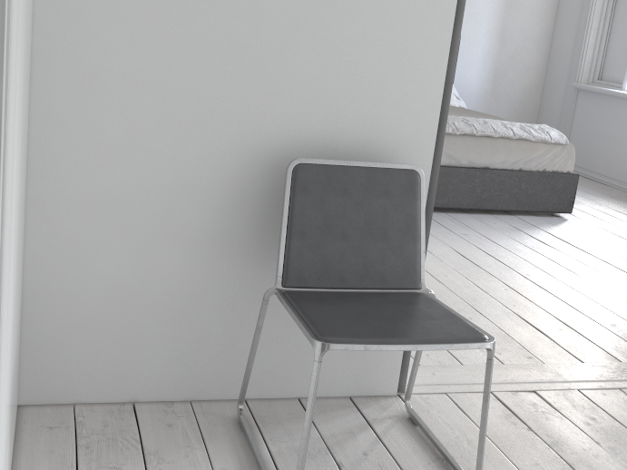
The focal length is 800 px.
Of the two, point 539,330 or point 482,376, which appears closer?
point 482,376

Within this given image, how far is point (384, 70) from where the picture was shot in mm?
2364

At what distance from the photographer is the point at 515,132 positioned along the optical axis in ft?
17.8

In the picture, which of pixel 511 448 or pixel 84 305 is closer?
pixel 84 305

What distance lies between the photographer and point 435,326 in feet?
6.81

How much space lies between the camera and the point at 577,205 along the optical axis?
20.2 feet

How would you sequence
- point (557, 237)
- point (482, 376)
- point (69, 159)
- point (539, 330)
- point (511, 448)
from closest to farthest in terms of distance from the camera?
1. point (69, 159)
2. point (511, 448)
3. point (482, 376)
4. point (539, 330)
5. point (557, 237)

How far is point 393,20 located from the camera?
7.63ft

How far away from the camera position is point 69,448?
2.15 m

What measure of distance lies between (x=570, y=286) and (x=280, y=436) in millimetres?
2282

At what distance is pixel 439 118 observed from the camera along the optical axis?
2.53 m

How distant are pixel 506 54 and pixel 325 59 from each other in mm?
6118

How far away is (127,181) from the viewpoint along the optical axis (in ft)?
7.33

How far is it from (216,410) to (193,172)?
729 millimetres

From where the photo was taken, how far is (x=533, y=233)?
513cm

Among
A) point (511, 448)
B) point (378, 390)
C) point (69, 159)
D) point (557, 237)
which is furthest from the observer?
point (557, 237)

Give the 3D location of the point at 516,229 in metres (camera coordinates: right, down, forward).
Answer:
(1.30, -0.04, 5.20)

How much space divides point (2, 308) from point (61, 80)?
3.34ft

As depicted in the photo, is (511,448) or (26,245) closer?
(26,245)

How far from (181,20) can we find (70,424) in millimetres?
1168

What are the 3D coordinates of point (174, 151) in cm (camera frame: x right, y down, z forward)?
(-39, -24, 225)

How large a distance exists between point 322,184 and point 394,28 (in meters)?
0.51

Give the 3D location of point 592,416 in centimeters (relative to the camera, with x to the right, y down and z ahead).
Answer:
(92, 60, 274)
